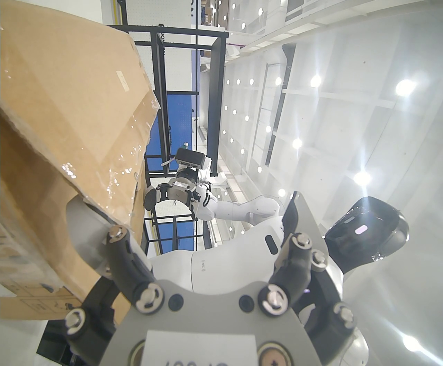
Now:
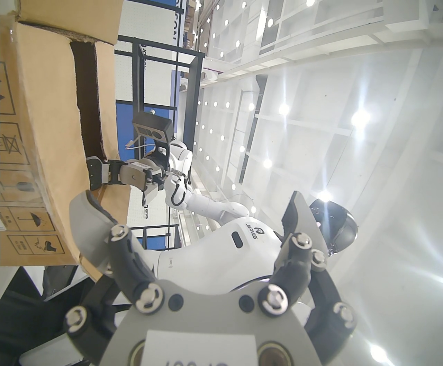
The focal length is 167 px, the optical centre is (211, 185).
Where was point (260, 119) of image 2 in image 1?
[289, 94]
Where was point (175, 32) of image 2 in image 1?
[192, 9]
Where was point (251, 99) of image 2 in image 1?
[278, 73]
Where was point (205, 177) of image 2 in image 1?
[229, 160]
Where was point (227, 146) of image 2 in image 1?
[252, 126]
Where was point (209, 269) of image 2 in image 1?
[242, 274]
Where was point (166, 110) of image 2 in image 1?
[188, 96]
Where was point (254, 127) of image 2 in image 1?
[281, 104]
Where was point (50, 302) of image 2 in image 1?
hidden
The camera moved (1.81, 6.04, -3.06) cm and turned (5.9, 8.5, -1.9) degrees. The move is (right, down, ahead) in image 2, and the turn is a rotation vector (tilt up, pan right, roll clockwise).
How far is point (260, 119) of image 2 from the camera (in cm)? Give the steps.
Match in image 1: (289, 94)
Lens distortion: small
Corrected for the turn = (289, 94) rotated by (-5.9, -8.5, 1.9) degrees = (260, 121)
Disparity in y = 121 - 119 = 2 px, too small to triangulate
Estimated depth ≈ 563.4 cm
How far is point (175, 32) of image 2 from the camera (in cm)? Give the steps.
Match in image 1: (192, 9)
Lens distortion: too large to triangulate
Estimated depth ≈ 237.6 cm
